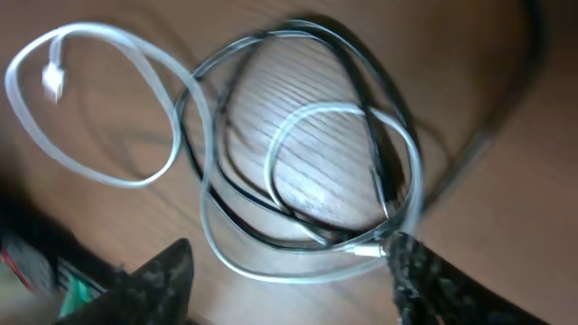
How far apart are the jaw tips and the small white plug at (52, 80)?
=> The small white plug at (52, 80) is 256 millimetres away.
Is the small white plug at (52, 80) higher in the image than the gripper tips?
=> Yes.
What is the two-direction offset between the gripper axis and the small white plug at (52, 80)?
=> To line the gripper up with the small white plug at (52, 80) in its own frame, it should move 190 millimetres to the left and 33 millimetres up.
